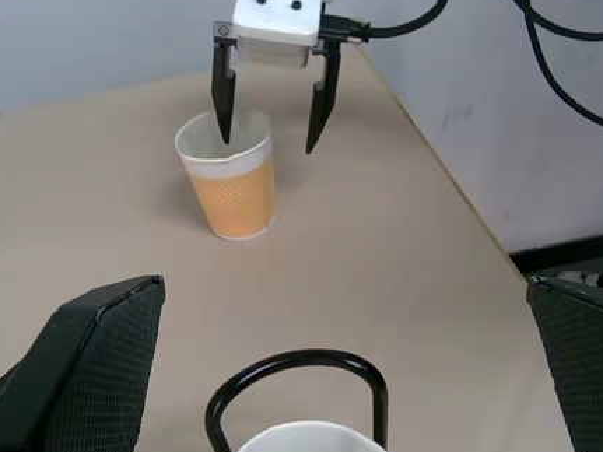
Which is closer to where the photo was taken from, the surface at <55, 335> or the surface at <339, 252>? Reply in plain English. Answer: The surface at <55, 335> is nearer.
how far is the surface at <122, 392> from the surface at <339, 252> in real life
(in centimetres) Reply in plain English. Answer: approx 34.1 cm
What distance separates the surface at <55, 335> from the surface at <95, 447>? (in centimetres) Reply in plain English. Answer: They're about 1.5 cm apart.
